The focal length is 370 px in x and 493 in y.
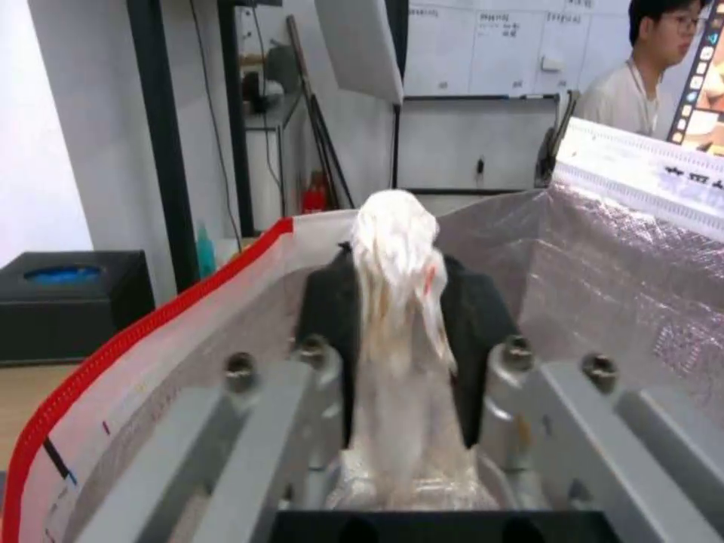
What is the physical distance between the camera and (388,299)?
11.0cm

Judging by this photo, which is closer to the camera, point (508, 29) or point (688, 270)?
point (688, 270)

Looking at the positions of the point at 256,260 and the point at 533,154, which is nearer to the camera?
the point at 256,260

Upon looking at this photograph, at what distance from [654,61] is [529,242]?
6.140ft

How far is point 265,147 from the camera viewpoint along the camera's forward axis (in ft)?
5.61

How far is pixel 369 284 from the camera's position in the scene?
111 millimetres

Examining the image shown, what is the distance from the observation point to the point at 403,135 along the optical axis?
282.0cm

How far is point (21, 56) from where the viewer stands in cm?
53.8

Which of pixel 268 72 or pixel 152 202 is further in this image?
pixel 268 72

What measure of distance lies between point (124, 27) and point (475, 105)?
2.51m

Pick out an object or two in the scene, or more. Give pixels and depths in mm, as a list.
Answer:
- crumpled white tissue (396,256): 109 mm

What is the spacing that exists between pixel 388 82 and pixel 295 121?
892 mm

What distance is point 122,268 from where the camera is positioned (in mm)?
610

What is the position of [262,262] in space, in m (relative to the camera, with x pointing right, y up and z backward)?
(-0.062, 0.004, -0.228)

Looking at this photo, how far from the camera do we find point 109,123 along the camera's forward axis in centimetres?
68.0

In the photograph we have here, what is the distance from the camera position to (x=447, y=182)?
2.97m

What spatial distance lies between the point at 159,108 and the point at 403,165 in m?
2.36

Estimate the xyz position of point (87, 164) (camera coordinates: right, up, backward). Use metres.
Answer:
(-0.476, 0.140, -0.629)
